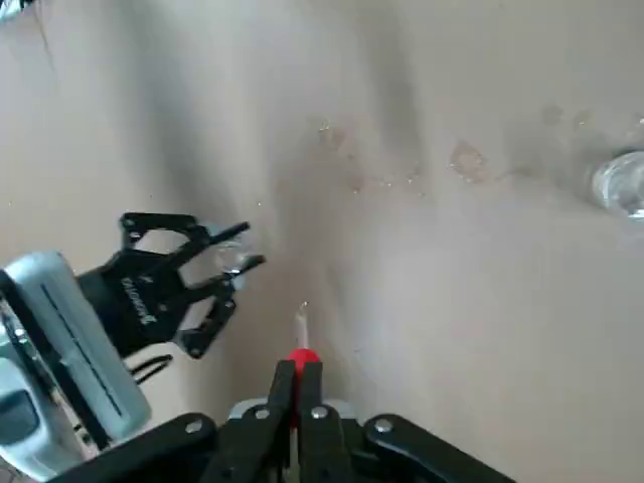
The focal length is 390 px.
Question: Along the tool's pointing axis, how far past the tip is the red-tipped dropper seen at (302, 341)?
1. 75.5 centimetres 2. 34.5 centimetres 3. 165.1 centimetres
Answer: 2

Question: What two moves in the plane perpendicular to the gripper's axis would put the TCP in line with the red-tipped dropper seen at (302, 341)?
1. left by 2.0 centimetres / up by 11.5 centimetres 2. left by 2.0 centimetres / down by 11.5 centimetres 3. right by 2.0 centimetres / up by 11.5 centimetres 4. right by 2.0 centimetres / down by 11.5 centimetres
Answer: 2

